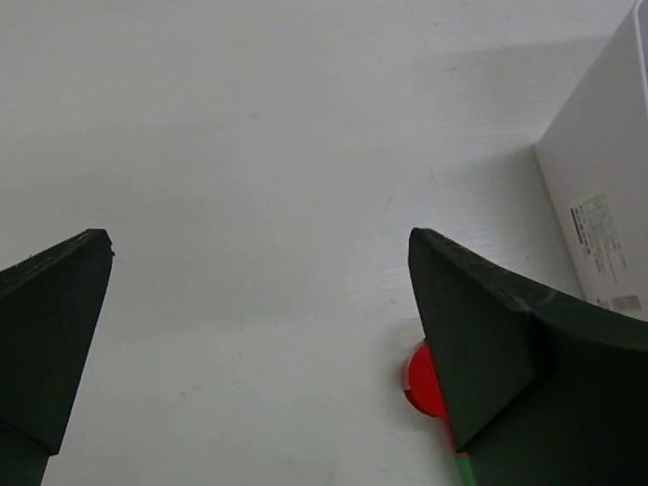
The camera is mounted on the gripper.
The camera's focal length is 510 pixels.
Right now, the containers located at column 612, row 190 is 209 mm from the gripper tips.
